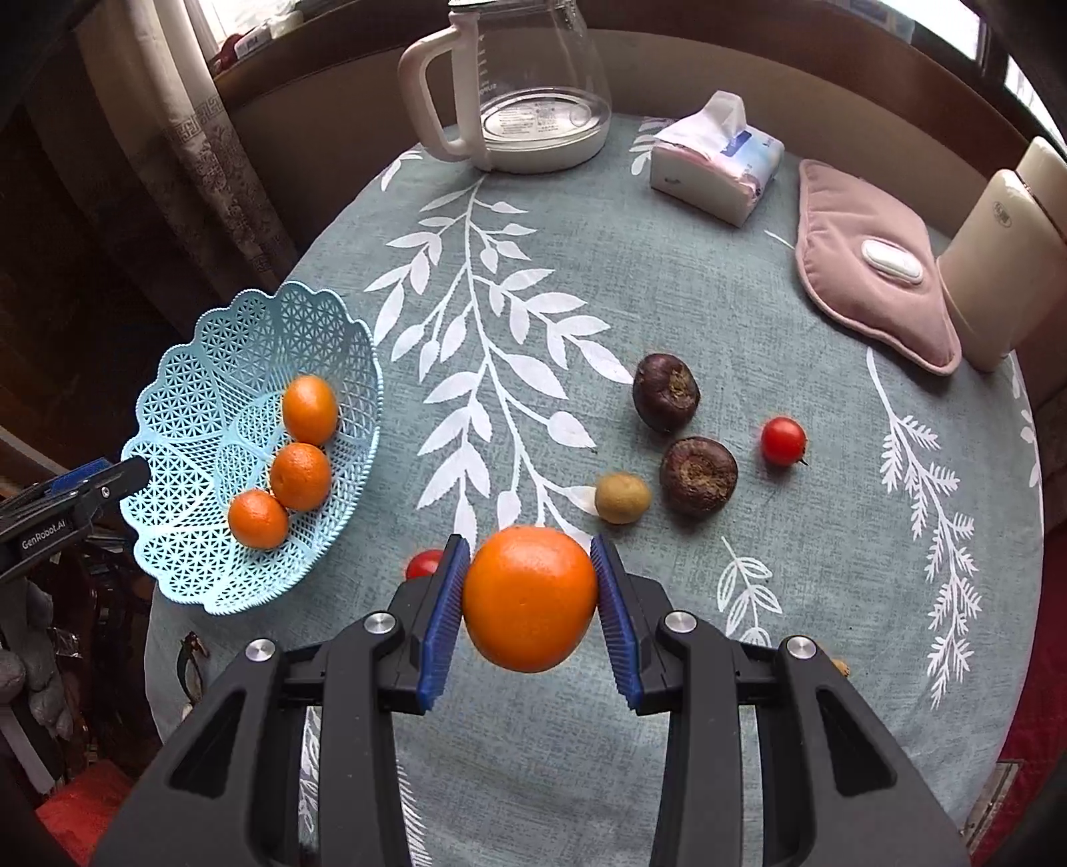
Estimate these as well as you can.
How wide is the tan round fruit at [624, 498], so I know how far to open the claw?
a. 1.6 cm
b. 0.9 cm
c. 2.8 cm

c.

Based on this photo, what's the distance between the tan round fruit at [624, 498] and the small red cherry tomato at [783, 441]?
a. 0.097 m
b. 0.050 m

a.

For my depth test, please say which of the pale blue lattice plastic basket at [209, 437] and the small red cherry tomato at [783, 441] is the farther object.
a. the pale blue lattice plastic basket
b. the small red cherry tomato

a.

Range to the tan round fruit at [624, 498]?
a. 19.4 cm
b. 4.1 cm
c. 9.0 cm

a.

